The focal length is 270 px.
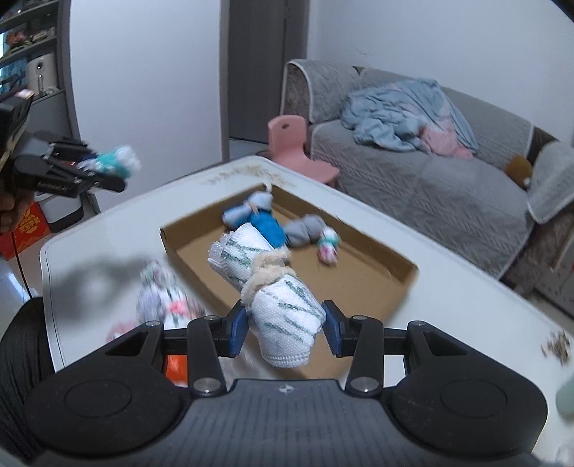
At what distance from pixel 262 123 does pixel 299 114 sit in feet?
3.25

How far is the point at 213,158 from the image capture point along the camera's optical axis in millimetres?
1576

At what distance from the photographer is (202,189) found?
1.888ft

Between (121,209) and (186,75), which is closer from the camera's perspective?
(121,209)

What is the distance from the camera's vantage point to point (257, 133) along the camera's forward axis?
2.27 meters

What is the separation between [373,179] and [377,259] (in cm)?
88.6

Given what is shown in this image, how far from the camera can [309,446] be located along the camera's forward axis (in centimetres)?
3.8

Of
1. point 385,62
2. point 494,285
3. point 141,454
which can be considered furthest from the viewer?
point 385,62

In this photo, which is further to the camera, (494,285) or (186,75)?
(186,75)

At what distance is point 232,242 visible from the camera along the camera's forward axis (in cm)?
14.8

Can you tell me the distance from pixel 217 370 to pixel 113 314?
34.0 centimetres

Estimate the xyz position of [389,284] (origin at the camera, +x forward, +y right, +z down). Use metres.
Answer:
(0.372, 0.154, 0.057)

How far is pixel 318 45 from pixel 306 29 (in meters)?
0.17

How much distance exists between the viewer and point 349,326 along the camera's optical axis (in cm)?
10.5

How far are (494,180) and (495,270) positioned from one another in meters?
0.42

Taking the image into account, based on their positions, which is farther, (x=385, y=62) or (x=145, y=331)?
(x=385, y=62)

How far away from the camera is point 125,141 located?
1.09 m

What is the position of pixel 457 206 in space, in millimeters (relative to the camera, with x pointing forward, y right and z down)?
(940, 719, -165)

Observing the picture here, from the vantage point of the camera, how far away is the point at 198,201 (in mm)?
536

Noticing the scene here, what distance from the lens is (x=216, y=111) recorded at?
4.641 feet

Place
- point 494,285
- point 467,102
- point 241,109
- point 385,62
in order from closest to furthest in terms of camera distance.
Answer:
point 494,285 → point 467,102 → point 385,62 → point 241,109

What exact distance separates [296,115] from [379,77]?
72.2cm

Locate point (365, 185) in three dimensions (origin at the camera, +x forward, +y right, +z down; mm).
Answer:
(1214, 382, -289)
